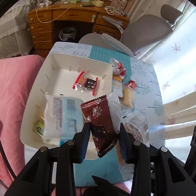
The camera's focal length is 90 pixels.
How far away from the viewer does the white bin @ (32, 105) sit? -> 242 mm
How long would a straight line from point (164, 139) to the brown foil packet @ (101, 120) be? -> 502 mm
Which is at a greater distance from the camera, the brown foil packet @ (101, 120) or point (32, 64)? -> point (32, 64)
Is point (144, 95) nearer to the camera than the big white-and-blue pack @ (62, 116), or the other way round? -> the big white-and-blue pack @ (62, 116)
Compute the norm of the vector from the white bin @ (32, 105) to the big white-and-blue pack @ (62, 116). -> 111 mm
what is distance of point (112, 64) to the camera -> 388 mm
